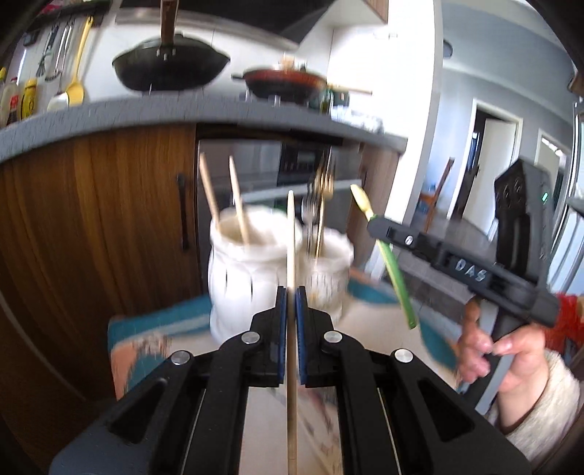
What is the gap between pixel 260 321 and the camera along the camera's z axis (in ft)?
0.29

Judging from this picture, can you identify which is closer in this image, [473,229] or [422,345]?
[422,345]

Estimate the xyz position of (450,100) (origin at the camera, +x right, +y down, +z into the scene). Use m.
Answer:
(2.431, -2.089, 2.213)

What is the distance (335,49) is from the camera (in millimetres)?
1021

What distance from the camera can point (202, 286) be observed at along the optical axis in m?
0.49

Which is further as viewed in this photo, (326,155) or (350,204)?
(350,204)

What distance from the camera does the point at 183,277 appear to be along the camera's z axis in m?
0.44

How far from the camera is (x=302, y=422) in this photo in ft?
0.57

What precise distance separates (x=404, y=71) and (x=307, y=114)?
0.89 metres

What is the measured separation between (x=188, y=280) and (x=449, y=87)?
3.94 metres

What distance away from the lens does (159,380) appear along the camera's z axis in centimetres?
5.1

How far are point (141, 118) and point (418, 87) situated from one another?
1.18 meters

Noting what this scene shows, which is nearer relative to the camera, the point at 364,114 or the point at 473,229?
the point at 364,114

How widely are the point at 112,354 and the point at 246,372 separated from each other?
0.847 feet

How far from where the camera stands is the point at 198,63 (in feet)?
1.32

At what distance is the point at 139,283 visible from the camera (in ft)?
1.19

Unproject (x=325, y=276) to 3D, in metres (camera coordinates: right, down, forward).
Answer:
(0.039, 0.039, 0.236)

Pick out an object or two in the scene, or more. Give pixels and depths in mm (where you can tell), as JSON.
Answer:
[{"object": "thin wooden chopstick", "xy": [290, 234]}, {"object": "black wok", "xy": [171, 69], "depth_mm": 367}, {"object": "grey counter", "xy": [108, 116]}, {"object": "red pan", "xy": [288, 83], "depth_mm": 623}, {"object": "green utensil", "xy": [395, 277]}]
